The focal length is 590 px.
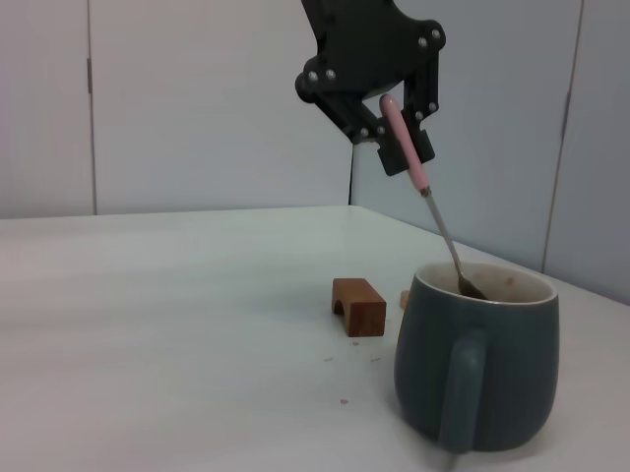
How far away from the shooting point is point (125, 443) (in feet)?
1.045

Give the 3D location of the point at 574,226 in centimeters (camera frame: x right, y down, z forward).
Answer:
(28.0, -1.2, 66.5)

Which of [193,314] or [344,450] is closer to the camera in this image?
[344,450]

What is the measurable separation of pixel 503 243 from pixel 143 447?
21.83 inches

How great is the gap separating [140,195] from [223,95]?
0.616ft

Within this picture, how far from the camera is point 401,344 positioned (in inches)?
14.02

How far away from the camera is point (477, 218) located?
78.7cm

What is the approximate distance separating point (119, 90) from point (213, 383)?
1.807 ft

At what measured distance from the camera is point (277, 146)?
3.047ft

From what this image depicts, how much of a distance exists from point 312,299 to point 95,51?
1.553 feet

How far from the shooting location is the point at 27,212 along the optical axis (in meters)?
0.799

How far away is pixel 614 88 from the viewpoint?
611 mm

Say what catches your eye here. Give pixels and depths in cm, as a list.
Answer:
- pink spoon (418, 177): 36.5 cm
- grey cup (477, 374): 29.2 cm

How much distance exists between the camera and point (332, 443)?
33.0cm

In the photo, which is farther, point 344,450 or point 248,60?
point 248,60

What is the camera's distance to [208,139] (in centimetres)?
87.8

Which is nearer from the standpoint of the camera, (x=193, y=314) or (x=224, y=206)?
(x=193, y=314)

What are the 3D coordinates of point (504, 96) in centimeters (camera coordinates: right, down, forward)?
(22.3, -17.2, 73.2)
